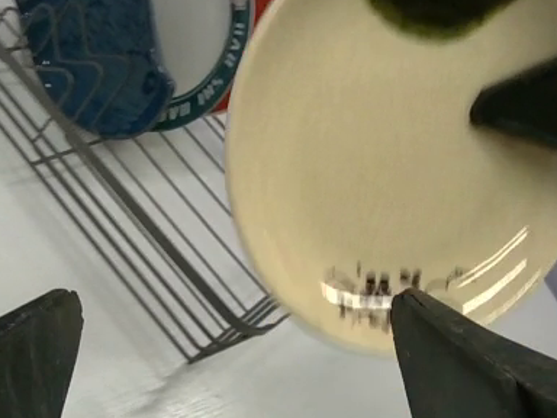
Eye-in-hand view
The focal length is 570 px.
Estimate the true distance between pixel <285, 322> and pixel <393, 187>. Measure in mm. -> 317 millimeters
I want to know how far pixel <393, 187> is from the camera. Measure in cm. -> 20.8 centimeters
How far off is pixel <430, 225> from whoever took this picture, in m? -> 0.214 meters
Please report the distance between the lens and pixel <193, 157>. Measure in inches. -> 21.8 inches
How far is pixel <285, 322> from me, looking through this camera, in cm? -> 50.3 centimeters
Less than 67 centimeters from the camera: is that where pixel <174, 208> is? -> Yes
